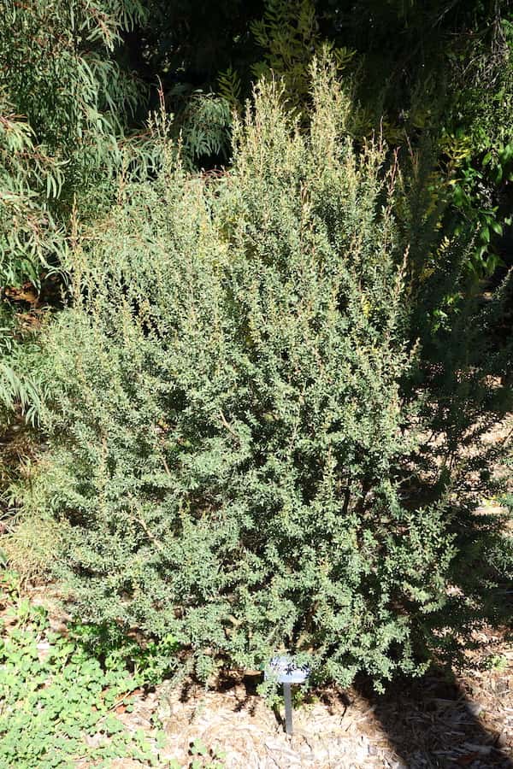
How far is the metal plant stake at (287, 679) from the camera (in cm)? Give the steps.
Opposite edges: (306, 665), (286, 734)
Physical span ≈ 25.6 cm
Apparent span = √((306 - 286)² + (734 - 665)²) = 72 px
Focal length ≈ 680 px
Distance from the camera = focal length · physical span / apparent span = 680 · 25.6 / 72 = 241.8 cm
